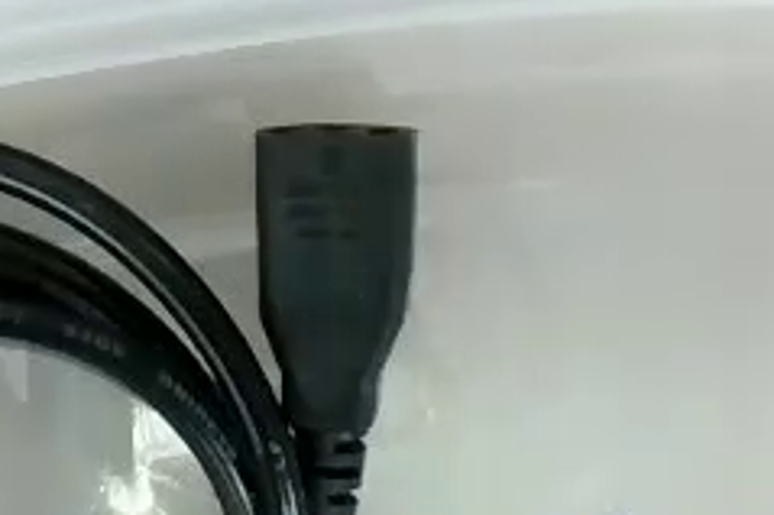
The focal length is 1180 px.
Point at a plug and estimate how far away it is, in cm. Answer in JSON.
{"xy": [331, 183], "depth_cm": 15.8}
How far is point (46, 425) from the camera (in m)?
0.20
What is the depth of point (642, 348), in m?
0.20
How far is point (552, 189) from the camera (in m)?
0.19
